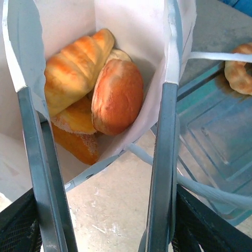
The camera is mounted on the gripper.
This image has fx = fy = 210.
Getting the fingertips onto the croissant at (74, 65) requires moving four centimetres left, two centimetres up and nineteen centimetres forward.
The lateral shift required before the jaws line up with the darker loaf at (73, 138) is five centimetres left.
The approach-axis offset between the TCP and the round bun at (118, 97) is fourteen centimetres.
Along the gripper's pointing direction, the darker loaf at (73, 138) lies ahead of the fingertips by twenty-one centimetres.
